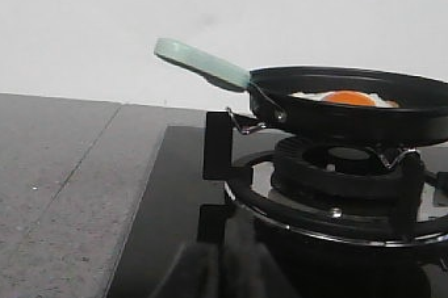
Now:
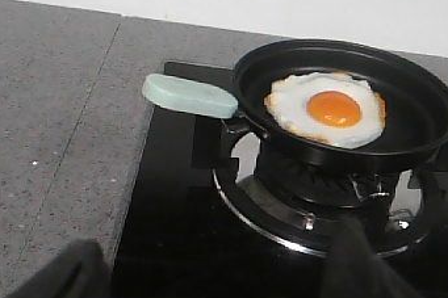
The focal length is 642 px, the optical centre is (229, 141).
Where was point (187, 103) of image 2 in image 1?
[201, 58]
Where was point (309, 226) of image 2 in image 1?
[336, 214]
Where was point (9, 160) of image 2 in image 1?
[7, 186]
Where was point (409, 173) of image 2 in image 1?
[432, 188]
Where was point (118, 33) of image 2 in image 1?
[119, 113]
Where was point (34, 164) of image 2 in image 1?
[34, 188]
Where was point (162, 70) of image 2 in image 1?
[164, 133]
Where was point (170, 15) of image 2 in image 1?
[169, 101]
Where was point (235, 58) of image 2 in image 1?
hidden
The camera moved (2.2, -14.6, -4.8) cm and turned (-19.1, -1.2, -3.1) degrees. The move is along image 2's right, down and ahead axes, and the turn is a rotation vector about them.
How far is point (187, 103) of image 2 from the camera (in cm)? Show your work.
Match in image 1: (201, 58)
Lens distortion: small
Without the rotation = (201, 58) rotated by (19.1, 1.2, 3.1) degrees = (224, -180)
Parallax in y = -180 - 103 = -283 px
Pixels from centre = -180 - 141 = -321 px
Depth = (focal length * move down - pixels from centre * move ahead) / parallax = (642 * (-14.6) - (-321) * (-4.8)) / (-283) = (-9373.2 - 1540.8) / (-283) = -10914 / (-283) = 38.6 cm
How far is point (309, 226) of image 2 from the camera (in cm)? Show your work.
Match in image 1: (336, 214)
Lens distortion: small
Without the rotation = (336, 214) rotated by (19.1, 1.2, 3.1) degrees = (354, 4)
Parallax in y = 4 - 226 = -222 px
Pixels from centre = 4 - 141 = -137 px
Depth = (focal length * move down - pixels from centre * move ahead) / parallax = (642 * (-14.6) - (-137) * (-4.8)) / (-222) = (-9373.2 - 657.6) / (-222) = -10030.8 / (-222) = 45.2 cm
